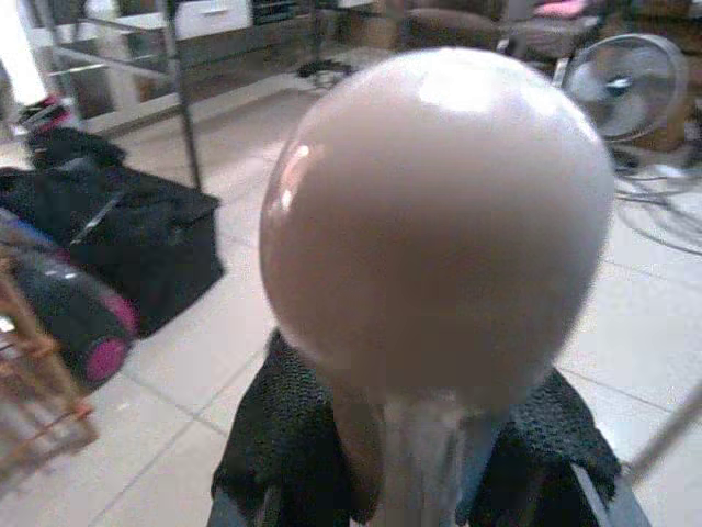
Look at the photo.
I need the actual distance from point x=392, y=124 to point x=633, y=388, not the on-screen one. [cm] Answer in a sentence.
The estimated distance from point x=633, y=388 to point x=392, y=124 is 119.8cm.

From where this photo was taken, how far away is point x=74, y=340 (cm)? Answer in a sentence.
Along the camera's viewing axis, point x=74, y=340 is 88.6cm out.

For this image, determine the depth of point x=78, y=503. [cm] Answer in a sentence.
From the lens, point x=78, y=503 is about 78.3cm away.

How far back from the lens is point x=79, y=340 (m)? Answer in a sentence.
From the lens, point x=79, y=340 is about 0.893m away.

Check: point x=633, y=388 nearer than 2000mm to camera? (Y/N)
Y

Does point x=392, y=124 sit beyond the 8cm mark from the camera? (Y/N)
N

